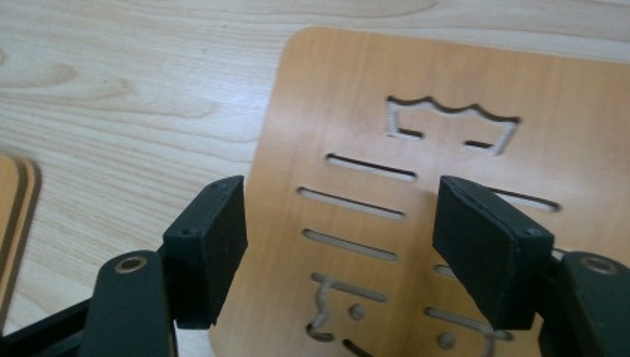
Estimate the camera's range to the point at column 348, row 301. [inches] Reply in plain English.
The z-distance from the camera to the point at column 348, row 301 is 4.7 inches.
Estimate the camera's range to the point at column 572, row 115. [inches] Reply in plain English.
The z-distance from the camera to the point at column 572, row 115 is 4.4 inches.
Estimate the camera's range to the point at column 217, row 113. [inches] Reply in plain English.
The z-distance from the camera to the point at column 217, row 113 is 5.6 inches.
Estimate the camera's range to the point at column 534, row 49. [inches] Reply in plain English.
The z-distance from the camera to the point at column 534, row 49 is 4.6 inches.
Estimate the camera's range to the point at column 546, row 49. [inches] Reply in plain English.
The z-distance from the camera to the point at column 546, row 49 is 4.6 inches.
